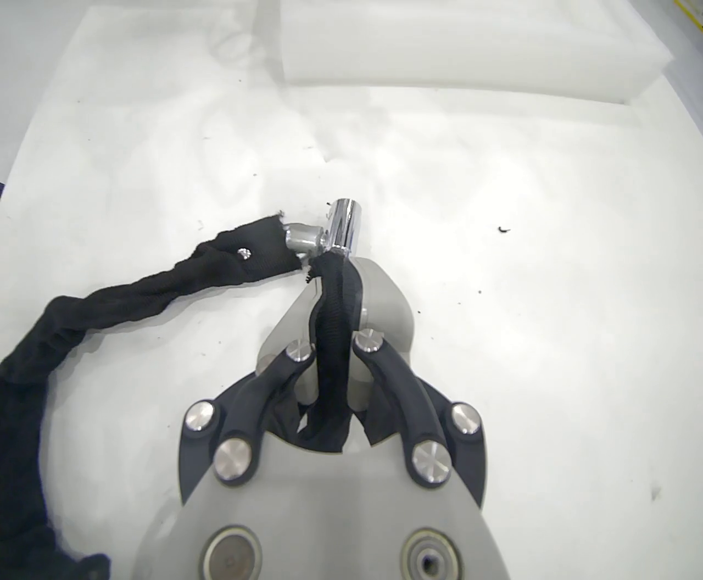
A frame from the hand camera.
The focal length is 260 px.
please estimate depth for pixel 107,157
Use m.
0.177 metres
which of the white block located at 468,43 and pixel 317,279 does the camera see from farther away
The white block located at 468,43
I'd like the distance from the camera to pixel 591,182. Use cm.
17.5 centimetres
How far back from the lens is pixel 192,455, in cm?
6.2 centimetres
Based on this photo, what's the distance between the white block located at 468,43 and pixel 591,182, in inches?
5.2 inches
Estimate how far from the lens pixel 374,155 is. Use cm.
17.8 centimetres
